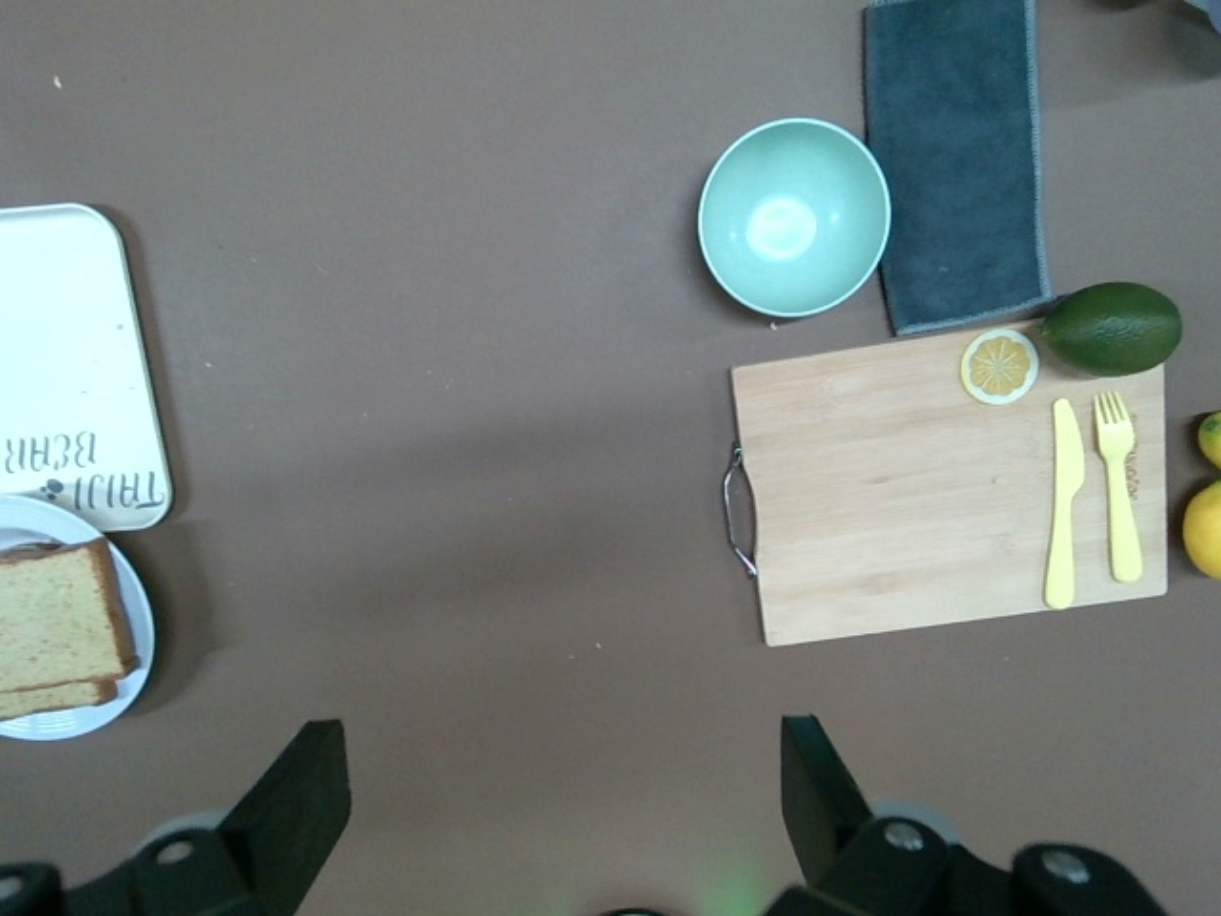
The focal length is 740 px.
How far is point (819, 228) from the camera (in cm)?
55.1
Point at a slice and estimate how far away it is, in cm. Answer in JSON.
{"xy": [65, 628], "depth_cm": 58.2}
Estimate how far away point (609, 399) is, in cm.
59.2
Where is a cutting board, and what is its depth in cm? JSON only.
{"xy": [901, 491], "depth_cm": 58.8}
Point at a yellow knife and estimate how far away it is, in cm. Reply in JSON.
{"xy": [1071, 453], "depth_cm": 57.5}
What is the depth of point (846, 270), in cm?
53.5
